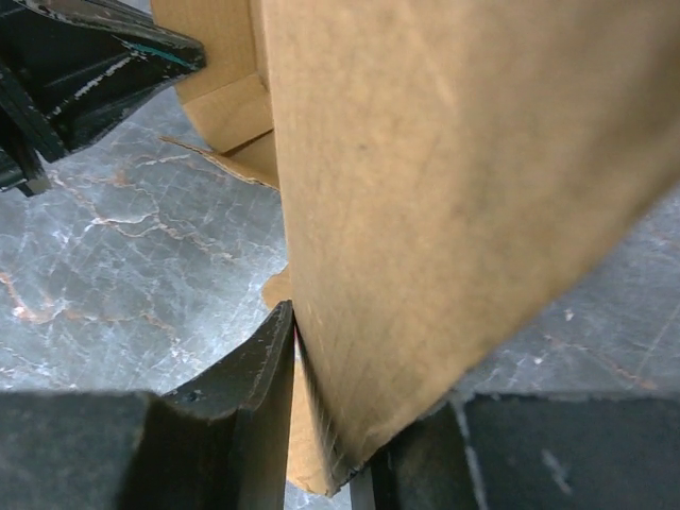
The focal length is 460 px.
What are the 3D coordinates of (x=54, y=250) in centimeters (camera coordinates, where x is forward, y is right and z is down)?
(25.4, -16.3, -0.3)

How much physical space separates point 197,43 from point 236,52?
0.88 inches

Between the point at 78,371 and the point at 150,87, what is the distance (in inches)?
5.83

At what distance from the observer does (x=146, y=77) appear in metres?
0.204

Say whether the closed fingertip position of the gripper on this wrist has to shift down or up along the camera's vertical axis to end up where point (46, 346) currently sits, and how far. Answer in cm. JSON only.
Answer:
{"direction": "down", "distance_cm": 3.2}

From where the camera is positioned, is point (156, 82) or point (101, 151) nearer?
point (156, 82)

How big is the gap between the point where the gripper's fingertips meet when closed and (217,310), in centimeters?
9.6

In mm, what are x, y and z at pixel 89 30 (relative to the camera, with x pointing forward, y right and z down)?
(170, -96, -86)

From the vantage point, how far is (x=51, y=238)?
10.09 inches

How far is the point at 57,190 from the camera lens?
0.264m

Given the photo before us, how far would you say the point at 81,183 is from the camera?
263mm

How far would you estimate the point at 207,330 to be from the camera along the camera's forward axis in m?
0.226

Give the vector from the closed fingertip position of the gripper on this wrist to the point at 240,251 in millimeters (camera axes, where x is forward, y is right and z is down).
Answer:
(85, -43, -19)

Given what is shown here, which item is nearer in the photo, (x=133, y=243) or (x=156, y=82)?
(x=156, y=82)

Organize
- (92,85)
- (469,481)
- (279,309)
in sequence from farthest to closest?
(92,85) → (279,309) → (469,481)

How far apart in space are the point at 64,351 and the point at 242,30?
18.9 cm

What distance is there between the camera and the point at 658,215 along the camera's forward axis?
0.674 ft

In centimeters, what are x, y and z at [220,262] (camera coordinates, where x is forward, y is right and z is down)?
(23.4, -6.2, 0.4)

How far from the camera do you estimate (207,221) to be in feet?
0.794

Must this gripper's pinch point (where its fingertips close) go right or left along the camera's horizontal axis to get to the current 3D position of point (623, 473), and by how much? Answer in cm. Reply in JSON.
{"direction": "right", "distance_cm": 2.7}

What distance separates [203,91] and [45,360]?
165mm

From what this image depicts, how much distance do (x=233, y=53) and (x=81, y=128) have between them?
8.1 centimetres

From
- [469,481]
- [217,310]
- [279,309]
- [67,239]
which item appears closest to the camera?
[469,481]

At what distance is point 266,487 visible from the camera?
0.074 metres

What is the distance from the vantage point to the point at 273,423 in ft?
0.274

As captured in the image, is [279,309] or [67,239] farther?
[67,239]

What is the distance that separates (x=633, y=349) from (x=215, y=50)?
23.0 cm
